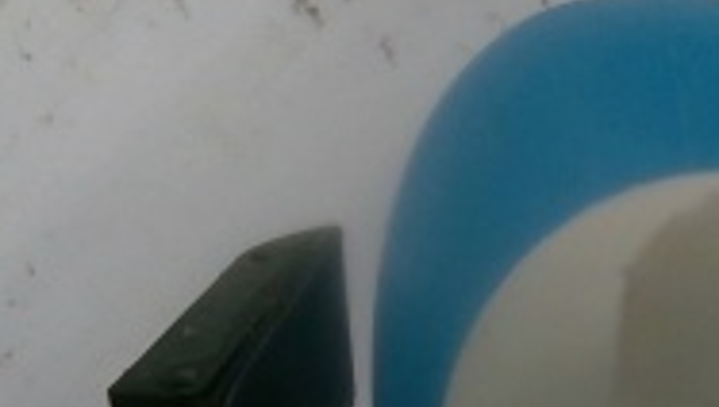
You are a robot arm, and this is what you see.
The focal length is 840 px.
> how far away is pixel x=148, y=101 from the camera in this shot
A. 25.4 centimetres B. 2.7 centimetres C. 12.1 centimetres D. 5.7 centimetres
A
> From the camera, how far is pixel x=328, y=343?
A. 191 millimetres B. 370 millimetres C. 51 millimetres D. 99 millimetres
D
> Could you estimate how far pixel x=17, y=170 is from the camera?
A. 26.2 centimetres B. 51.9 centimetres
A
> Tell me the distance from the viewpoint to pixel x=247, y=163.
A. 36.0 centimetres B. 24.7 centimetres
B
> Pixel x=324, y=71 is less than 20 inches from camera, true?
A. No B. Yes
B
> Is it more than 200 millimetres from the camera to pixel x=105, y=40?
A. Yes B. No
A
